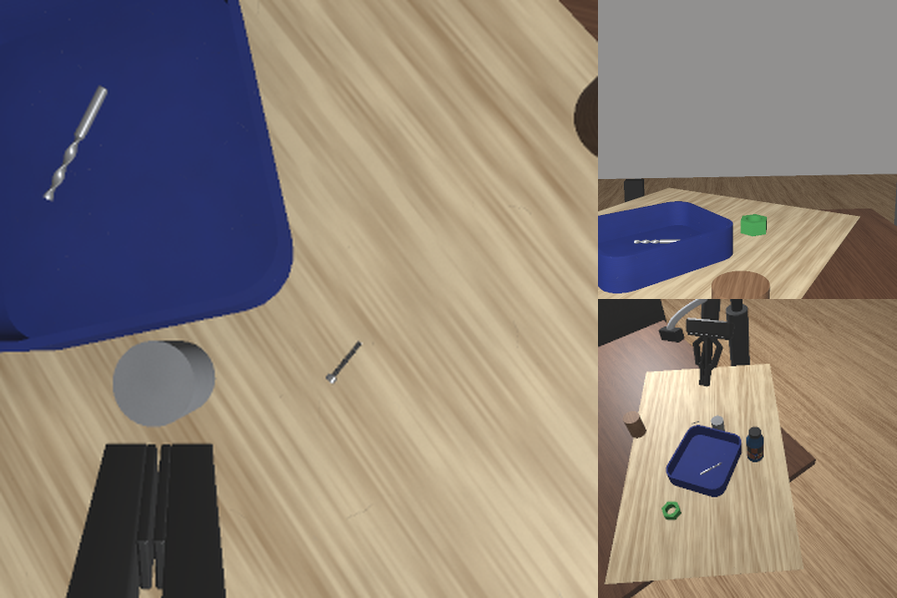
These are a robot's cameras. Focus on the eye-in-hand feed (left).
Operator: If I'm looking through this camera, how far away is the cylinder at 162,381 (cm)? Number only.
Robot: 23.9
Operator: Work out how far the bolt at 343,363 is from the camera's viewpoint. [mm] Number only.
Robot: 281
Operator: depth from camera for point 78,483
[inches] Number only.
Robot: 11.2
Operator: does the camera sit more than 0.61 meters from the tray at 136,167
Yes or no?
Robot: no
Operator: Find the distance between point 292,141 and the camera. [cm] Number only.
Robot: 29.2
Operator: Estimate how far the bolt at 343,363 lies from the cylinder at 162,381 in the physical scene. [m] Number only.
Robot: 0.085
